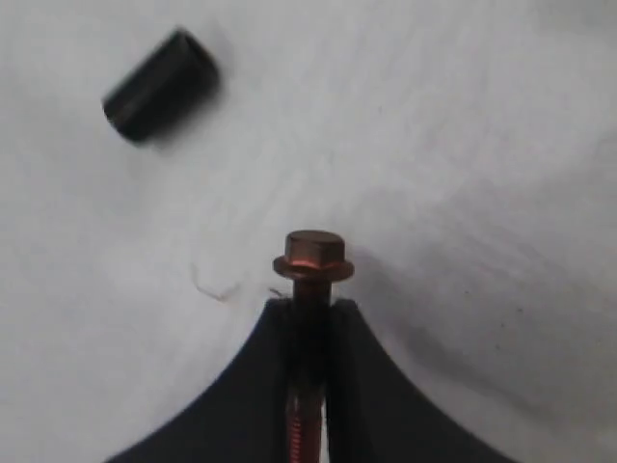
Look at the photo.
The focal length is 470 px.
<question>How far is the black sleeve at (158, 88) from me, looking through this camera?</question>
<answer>~13.2 cm.</answer>
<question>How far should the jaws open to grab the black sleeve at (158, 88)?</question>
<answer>~2.3 cm.</answer>
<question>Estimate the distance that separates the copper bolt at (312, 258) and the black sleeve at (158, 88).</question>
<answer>~6.9 cm.</answer>
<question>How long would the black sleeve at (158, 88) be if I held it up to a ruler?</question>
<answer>~3.6 cm.</answer>
